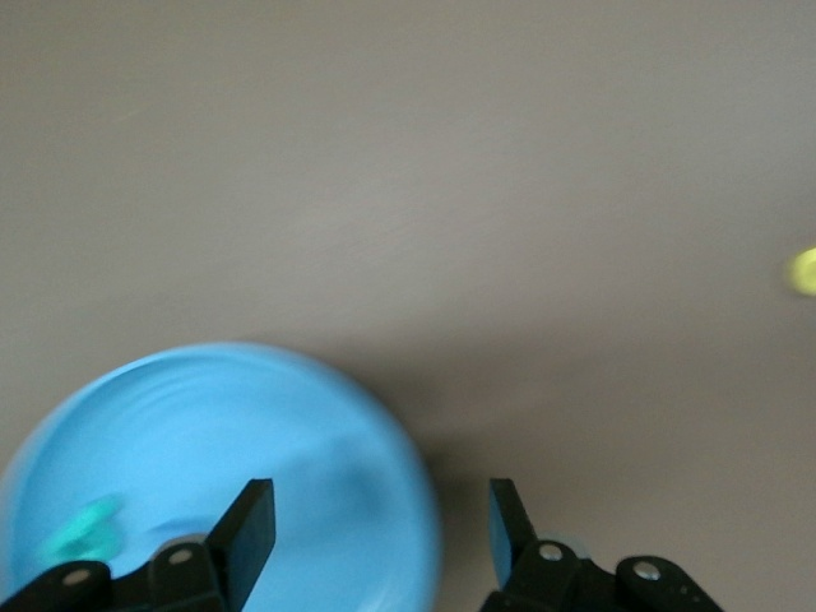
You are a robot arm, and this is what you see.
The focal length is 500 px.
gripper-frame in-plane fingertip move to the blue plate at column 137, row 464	12.6 centimeters to the left and 2.0 centimeters down
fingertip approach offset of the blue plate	7.6 centimeters
